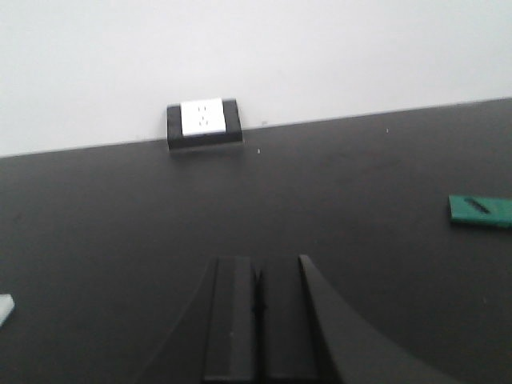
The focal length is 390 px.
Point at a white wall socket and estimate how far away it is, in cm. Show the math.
Position in the image: (202, 115)
Edge pixels: (181, 119), (223, 114)
Size in pixels = √((223 - 181)² + (119 - 114)²) = 42 px
Real size ≈ 8.2 cm
Distance from the camera = focal length · real size / size in pixels = 390 · 8.2 / 42 = 76.1 cm
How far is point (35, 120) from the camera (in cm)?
81.6
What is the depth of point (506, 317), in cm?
31.5
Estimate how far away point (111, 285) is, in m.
0.385
